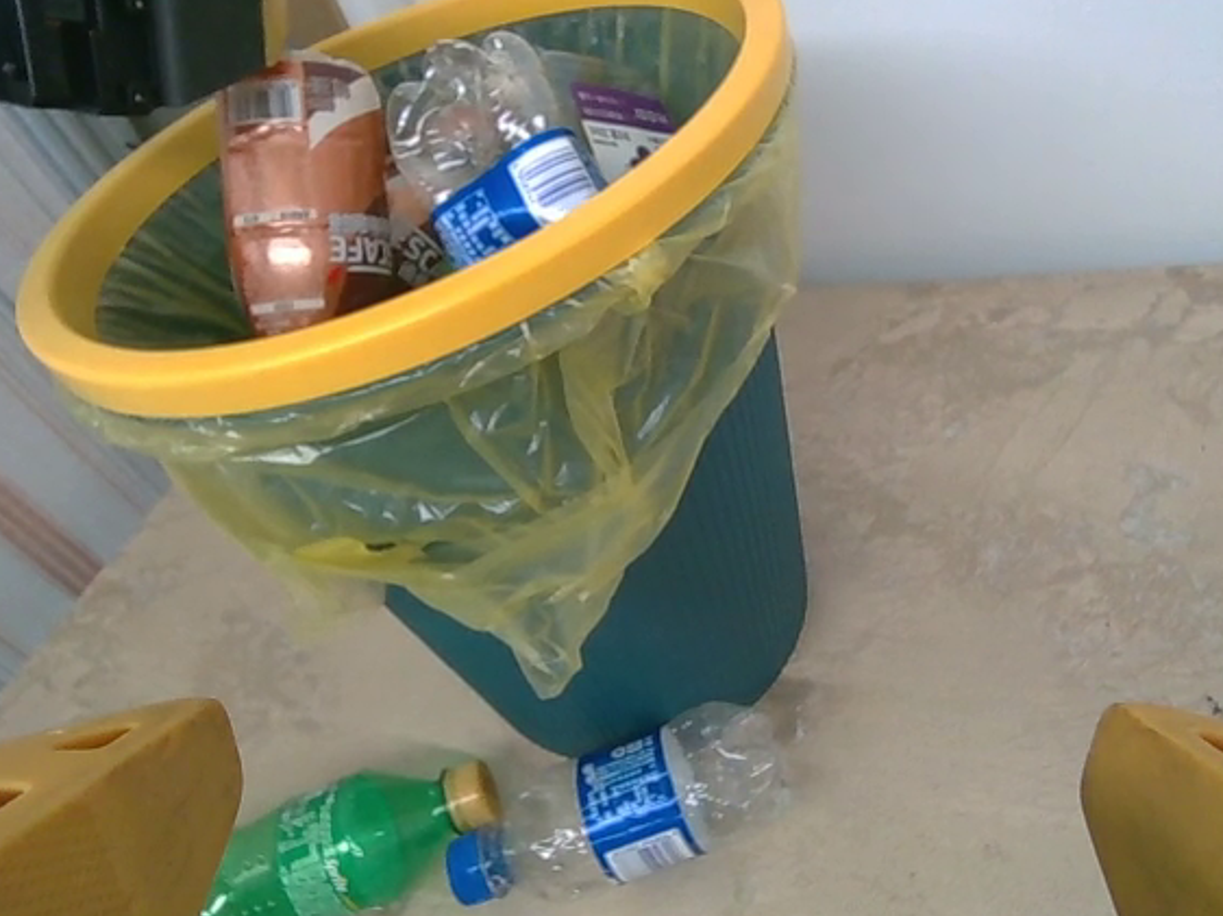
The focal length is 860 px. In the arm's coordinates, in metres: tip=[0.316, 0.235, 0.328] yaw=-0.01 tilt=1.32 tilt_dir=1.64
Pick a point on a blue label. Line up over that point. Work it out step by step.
Blue label: at (636, 799)
Where the gripper would land: below the image
Gap right in the image ≈ -0.086 m
Gap up in the image ≈ 0.118 m
Image right, in the arm's axes = (cos(yaw), sin(yaw)) = (cos(-0.01), sin(-0.01)) = (1.000, -0.010)
Image up, in the arm's axes = (-sin(yaw), cos(yaw)) = (0.010, 1.000)
Move = gap right × image right + gap up × image up = -0.086 × (1.000, -0.010) + 0.118 × (0.010, 1.000) = (-0.085, 0.119) m
Target = tip + move = (0.316, 0.235) + (-0.085, 0.119) = (0.231, 0.354) m
Distance to move = √((-0.085)² + 0.119²) = 0.146 m
Lined up before moving (within 0.02 m)? 0.146 ≥ 0.02, so no
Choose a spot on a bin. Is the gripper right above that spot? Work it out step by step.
Bin: at (510, 288)
Where the gripper would land: below the image
Gap right in the image ≈ -0.042 m
Gap up in the image ≈ 0.129 m
Image right, in the arm's axes = (cos(yaw), sin(yaw)) = (cos(-0.01), sin(-0.01)) = (1.000, -0.010)
Image up, in the arm's axes = (-sin(yaw), cos(yaw)) = (0.010, 1.000)
Move = gap right × image right + gap up × image up = -0.042 × (1.000, -0.010) + 0.129 × (0.010, 1.000) = (-0.041, 0.129) m
Target = tip + move = (0.316, 0.235) + (-0.041, 0.129) = (0.275, 0.364) m
Distance to move = √((-0.041)² + 0.129²) = 0.135 m
Lined up (within 0.02 m)? 0.135 ≥ 0.02, so no
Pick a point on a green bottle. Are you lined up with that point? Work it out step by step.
Green bottle: at (323, 864)
Where the gripper would land: below the image
Gap right in the image ≈ -0.232 m
Gap up in the image ≈ 0.106 m
Image right, in the arm's axes = (cos(yaw), sin(yaw)) = (cos(-0.01), sin(-0.01)) = (1.000, -0.010)
Image up, in the arm's axes = (-sin(yaw), cos(yaw)) = (0.010, 1.000)
Move = gap right × image right + gap up × image up = -0.232 × (1.000, -0.010) + 0.106 × (0.010, 1.000) = (-0.231, 0.108) m
Target = tip + move = (0.316, 0.235) + (-0.231, 0.108) = (0.085, 0.343) m
Distance to move = √((-0.231)² + 0.108²) = 0.255 m
Lined up (within 0.02 m)? 0.255 ≥ 0.02, so no
